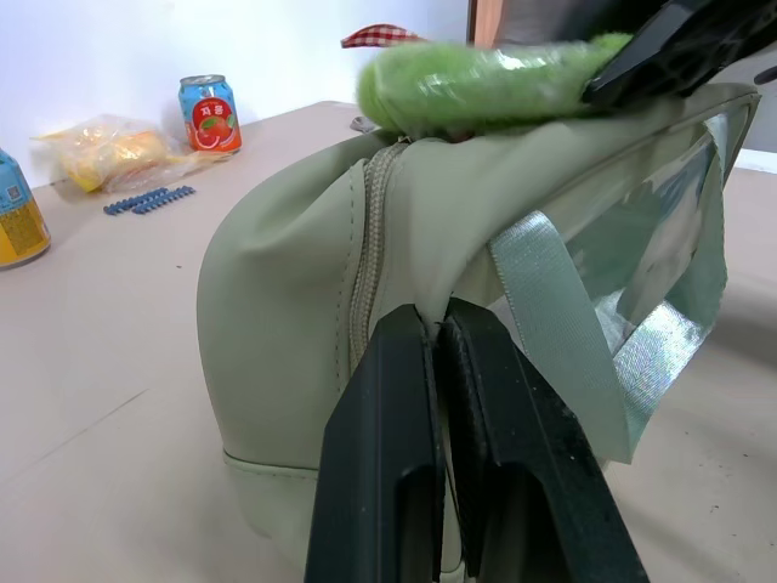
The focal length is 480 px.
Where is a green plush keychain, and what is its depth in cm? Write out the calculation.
Location: (421, 88)
Edges: (358, 92), (587, 82)
Apparent span = √((587 - 358)² + (92 - 82)²) = 229 px
Actual span ≈ 6.0 cm
Distance = focal length · actual span / apparent span = 480 · 6.0 / 229 = 12.6 cm
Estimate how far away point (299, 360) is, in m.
0.129
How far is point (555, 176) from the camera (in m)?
0.112
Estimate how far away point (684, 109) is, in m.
0.148
